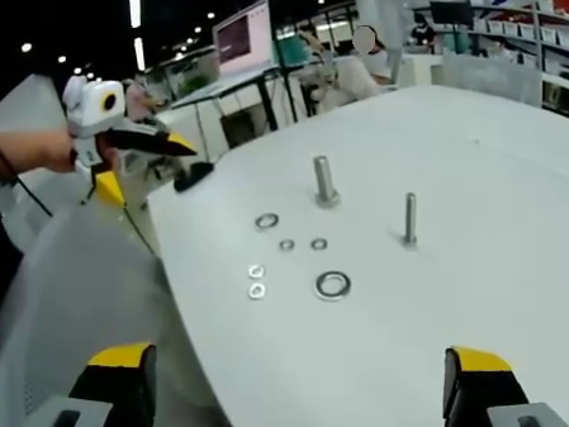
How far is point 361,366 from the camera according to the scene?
0.170 m

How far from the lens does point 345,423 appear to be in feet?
0.446

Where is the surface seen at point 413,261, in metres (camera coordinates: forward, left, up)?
(0.241, -0.127, -0.046)

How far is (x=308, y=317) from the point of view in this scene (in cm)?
22.2

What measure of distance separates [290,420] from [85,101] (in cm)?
37.7

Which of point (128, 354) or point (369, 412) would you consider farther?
point (369, 412)

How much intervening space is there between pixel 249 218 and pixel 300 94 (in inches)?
83.09

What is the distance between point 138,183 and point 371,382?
10.172 ft

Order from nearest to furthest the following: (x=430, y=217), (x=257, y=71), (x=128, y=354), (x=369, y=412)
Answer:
(x=128, y=354) < (x=369, y=412) < (x=430, y=217) < (x=257, y=71)

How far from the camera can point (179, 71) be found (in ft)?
12.510

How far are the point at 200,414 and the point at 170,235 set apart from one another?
0.989ft

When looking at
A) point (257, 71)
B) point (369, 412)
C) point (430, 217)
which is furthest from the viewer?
point (257, 71)

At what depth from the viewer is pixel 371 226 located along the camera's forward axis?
0.304m

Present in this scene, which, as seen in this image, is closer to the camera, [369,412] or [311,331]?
[369,412]

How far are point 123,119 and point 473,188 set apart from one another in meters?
0.498

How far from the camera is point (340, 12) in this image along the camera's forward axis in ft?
10.759

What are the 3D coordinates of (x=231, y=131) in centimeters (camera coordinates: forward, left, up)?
(211.8, 43.5, 68.1)

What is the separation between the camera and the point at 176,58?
370.6 centimetres

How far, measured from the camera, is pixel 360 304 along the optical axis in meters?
0.219

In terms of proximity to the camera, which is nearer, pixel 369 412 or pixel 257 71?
pixel 369 412

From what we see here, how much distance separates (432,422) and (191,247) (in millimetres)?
346

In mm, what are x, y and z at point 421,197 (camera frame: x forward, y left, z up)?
(326, -181, 24)

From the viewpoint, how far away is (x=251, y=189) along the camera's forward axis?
46.5 cm
